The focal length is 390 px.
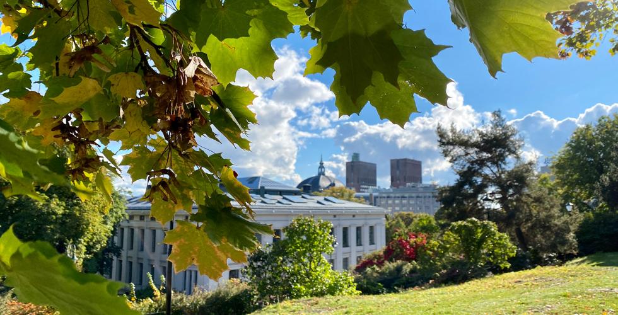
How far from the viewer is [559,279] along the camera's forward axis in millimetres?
7684

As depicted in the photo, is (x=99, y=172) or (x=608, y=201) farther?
(x=608, y=201)

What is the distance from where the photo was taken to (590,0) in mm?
286

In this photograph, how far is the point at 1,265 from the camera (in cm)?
28

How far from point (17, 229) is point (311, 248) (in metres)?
10.1

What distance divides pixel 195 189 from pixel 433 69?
2.01 feet

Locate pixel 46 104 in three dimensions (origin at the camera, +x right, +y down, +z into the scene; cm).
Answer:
(-49, -10, 74)

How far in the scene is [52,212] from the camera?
1281cm

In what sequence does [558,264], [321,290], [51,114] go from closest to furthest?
[51,114], [321,290], [558,264]

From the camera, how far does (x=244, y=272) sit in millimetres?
8531

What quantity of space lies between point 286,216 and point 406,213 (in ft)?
49.6

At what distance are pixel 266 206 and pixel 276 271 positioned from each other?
29.7 feet

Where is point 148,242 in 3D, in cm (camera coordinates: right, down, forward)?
(-759, 401, 1853)

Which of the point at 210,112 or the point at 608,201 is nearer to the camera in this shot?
the point at 210,112

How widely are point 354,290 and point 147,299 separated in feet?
14.2

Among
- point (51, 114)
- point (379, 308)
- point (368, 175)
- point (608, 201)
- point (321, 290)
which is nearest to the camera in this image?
point (51, 114)

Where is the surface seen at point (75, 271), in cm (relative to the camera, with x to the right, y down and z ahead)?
(-15, 7, 25)

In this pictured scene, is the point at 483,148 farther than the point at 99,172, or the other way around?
the point at 483,148

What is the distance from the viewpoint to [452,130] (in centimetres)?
1738

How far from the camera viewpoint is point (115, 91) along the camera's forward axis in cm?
77

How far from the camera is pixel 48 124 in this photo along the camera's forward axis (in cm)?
89

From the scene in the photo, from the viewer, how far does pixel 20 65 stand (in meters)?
0.98

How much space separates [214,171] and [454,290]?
8.20 m
